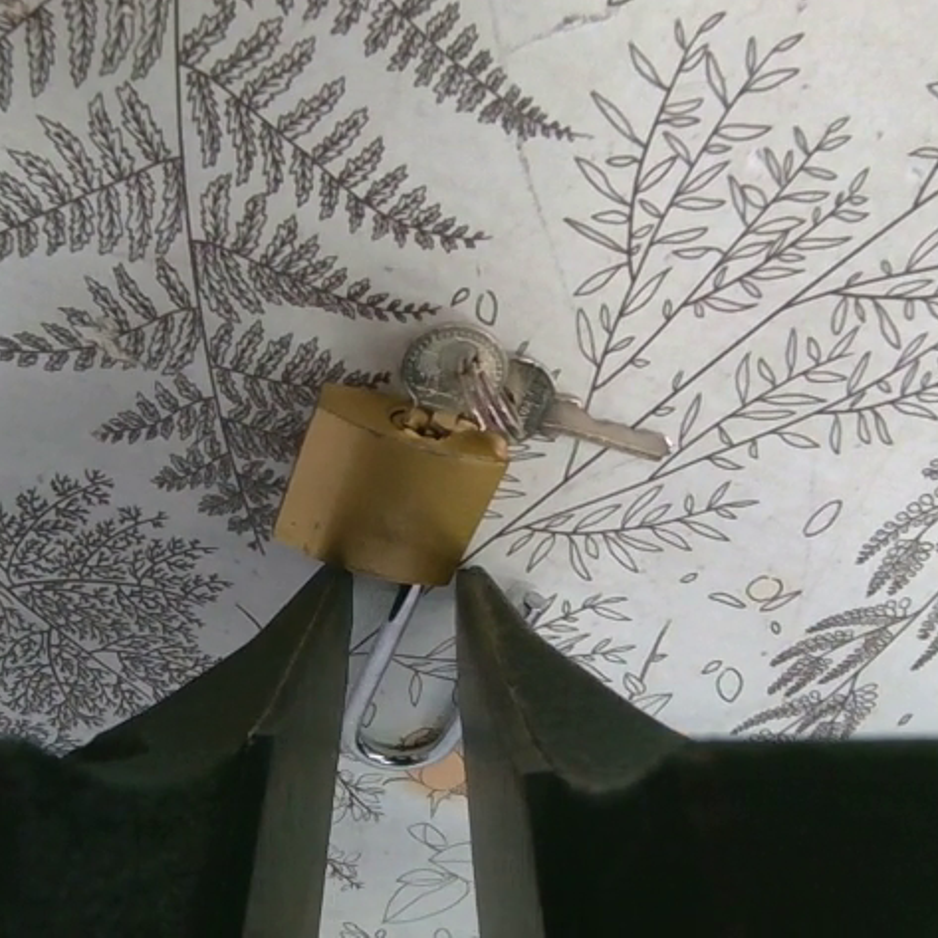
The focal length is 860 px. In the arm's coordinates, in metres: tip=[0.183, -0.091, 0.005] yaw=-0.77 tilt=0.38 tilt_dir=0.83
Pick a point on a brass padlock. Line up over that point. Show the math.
Brass padlock: at (395, 482)
Where the gripper would land: (404, 578)
Offset right in the picture ≈ -0.002 m
Offset up in the picture ≈ 0.026 m
Picture right, in the arm's axes = (cos(yaw), sin(yaw)) = (cos(-0.77), sin(-0.77)) = (0.718, -0.696)
Picture up, in the arm's axes = (-sin(yaw), cos(yaw)) = (0.696, 0.718)
Move = offset right × picture right + offset up × picture up = -0.002 × (0.718, -0.696) + 0.026 × (0.696, 0.718) = (0.017, 0.020) m
New position = tip + move = (0.183, -0.091) + (0.017, 0.020) = (0.200, -0.071) m
Length of the move = √(0.017² + 0.020²) = 0.026 m
Lined up before the move (within 0.02 m)? 0.026 ≥ 0.02, so no
